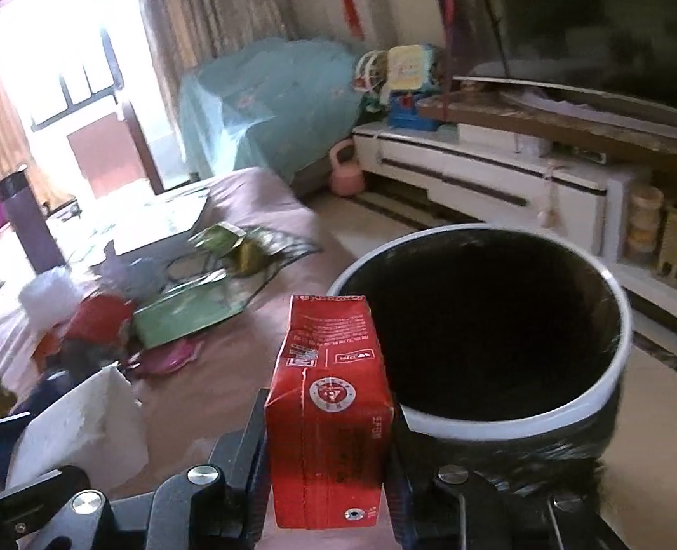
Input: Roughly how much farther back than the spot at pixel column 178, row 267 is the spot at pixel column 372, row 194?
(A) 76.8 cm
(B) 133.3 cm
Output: B
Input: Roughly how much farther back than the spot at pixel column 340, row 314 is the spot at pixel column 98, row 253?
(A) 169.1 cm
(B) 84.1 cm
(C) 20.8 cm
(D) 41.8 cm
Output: D
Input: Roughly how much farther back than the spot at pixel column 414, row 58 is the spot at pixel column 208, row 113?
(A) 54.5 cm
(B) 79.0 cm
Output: A
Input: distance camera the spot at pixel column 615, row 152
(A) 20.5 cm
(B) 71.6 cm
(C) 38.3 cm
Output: B
